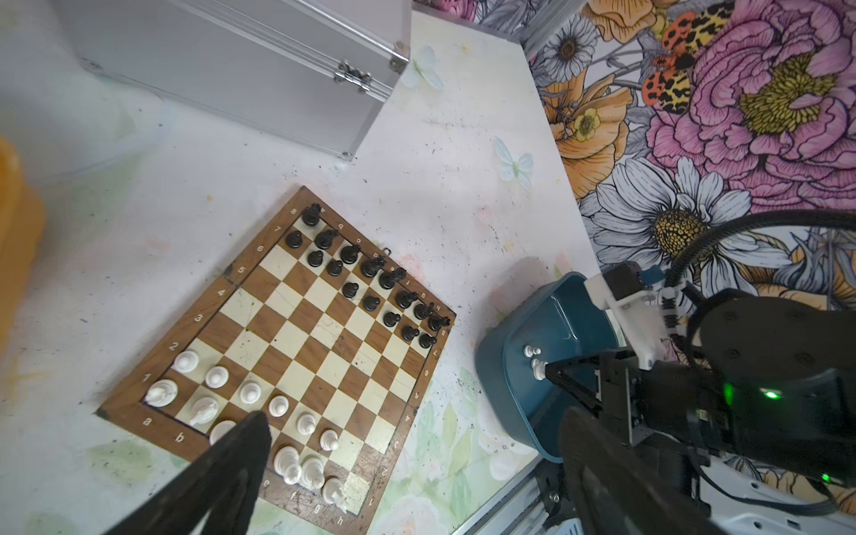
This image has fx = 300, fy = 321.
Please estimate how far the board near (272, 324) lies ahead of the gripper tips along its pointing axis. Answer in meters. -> 0.167 m
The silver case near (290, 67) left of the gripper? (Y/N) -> Y
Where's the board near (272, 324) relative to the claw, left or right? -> left
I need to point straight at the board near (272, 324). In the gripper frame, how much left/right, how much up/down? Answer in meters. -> left by 0.135 m, down by 0.092 m
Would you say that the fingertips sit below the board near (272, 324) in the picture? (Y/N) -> Y
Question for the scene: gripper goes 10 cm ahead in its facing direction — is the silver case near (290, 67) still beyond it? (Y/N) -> Y
